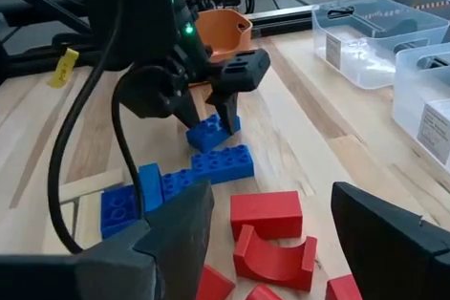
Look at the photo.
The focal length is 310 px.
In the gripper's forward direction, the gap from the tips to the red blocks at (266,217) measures 12.4 cm.
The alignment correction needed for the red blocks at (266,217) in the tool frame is 0.4 cm right and 9.3 cm down.
